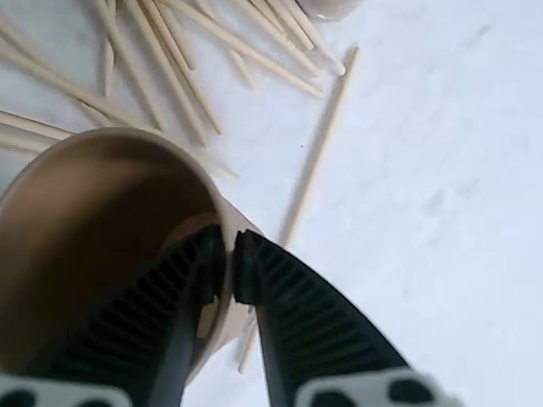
Distance of the spot at pixel (336, 113) from camera < 410 millimetres?
(A) No (B) Yes
B
In this picture, how far from the camera is the spot at pixel (494, 49)?
(A) 62 millimetres (B) 289 millimetres (C) 134 millimetres
B
Checking: how far is the spot at pixel (323, 14) from my camera right now?
(A) 59 millimetres (B) 123 millimetres (C) 255 millimetres (D) 29 millimetres
C
What is the true 3D distance from the spot at pixel (336, 113) to the spot at pixel (323, 14)?
(A) 38 millimetres (B) 54 millimetres
B
In this picture, how far from the camera is the spot at pixel (302, 181)?
(A) 274 millimetres (B) 389 millimetres
A
I need to know: is the spot at pixel (156, 332) nearer the camera than the spot at pixel (452, 323) is?
(A) No (B) Yes
B
What's the distance from my viewpoint to the spot at pixel (22, 76)?
(A) 229 millimetres (B) 63 millimetres (C) 33 millimetres (D) 121 millimetres
A
Tell me how far it is between the spot at pixel (494, 49) and the spot at pixel (302, 181).
(A) 76 millimetres (B) 142 millimetres
B
